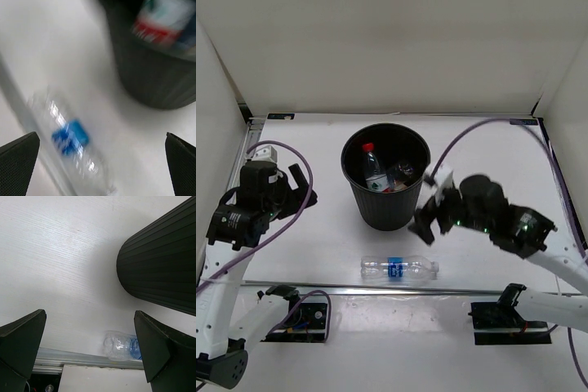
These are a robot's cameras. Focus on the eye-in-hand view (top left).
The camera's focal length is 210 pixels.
[request] How far must you still advance to be level with the red label at 162,13?
[A] 193 mm [B] 414 mm [C] 1902 mm [D] 887 mm
[reply] A
[request] Measure the sideways offset of the bin at 165,82 from the jaws.
[A] 63 mm left [B] 63 mm right
[reply] B
[request] Would a move to the left bring the gripper in line with the red label at 162,13?
[A] Yes [B] No
[reply] B
[request] In gripper-forward terms, how far away is the blue-labelled bottle at 73,143 from the tips?
[A] 180 mm [B] 98 mm [C] 332 mm
[reply] B
[request] Looking at the image, is the blue-labelled bottle at 73,143 situated on the gripper's left or right?
[A] left [B] right
[reply] A
